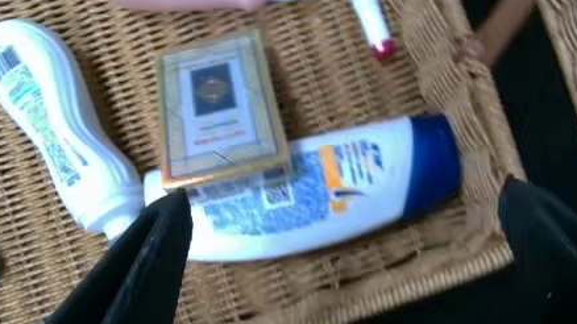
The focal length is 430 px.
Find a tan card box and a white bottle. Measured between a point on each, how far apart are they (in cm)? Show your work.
Tan card box: at (218, 115), depth ≈ 21.7 cm
White bottle: at (48, 121), depth ≈ 22.7 cm
Difference in the image plane ≈ 9.4 cm
Depth difference = 22.7 − 21.7 = 1.0 cm
Distance = √(difference in the image plane² + depth difference²) = √(9.4² + 1.0²) = 9.5 cm
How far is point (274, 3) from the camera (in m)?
0.266
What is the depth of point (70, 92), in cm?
23.2
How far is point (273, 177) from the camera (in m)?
0.218
